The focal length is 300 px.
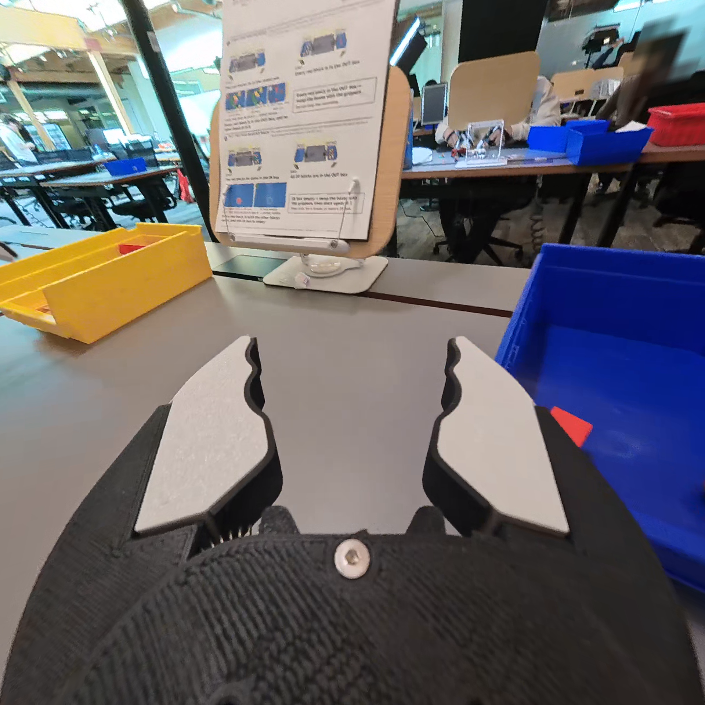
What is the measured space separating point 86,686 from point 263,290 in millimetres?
573

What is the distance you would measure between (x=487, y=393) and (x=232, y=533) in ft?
0.26

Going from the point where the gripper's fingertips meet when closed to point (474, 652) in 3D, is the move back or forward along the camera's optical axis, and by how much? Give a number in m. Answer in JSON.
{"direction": "back", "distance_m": 0.105}

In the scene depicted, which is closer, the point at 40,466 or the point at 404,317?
the point at 40,466

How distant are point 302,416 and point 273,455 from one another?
0.25 metres

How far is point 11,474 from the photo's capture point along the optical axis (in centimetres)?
29.2

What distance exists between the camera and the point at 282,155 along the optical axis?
1.471 ft

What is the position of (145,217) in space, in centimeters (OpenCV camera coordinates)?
(-227.7, -149.1, 326.0)

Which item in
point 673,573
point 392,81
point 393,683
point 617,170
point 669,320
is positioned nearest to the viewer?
point 393,683

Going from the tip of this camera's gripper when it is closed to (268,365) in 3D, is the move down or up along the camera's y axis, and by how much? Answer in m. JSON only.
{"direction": "down", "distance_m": 0.025}

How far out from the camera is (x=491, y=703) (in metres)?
0.04

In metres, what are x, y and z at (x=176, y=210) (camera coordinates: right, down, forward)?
(-2.896, -2.341, 4.866)

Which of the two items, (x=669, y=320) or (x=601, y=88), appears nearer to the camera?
(x=669, y=320)

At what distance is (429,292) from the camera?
0.50 m

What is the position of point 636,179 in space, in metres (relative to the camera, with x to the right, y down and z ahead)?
(1.303, -0.793, 1.355)

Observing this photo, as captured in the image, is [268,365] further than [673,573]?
Yes

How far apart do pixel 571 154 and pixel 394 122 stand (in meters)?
1.33

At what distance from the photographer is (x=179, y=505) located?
0.06 m

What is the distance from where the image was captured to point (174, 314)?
0.53 m

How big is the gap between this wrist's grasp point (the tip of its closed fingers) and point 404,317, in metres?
0.32

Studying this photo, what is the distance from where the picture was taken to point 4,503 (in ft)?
0.88

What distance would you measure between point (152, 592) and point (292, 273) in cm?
60.1

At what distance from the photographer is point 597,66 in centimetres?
320.7

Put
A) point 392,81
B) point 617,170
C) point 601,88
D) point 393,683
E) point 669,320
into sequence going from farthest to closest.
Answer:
point 601,88, point 617,170, point 392,81, point 669,320, point 393,683

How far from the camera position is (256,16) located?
43.3cm

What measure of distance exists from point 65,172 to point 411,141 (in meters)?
4.15

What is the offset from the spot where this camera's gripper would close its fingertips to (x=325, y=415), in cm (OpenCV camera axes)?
(-2.9, 7.4, 16.8)
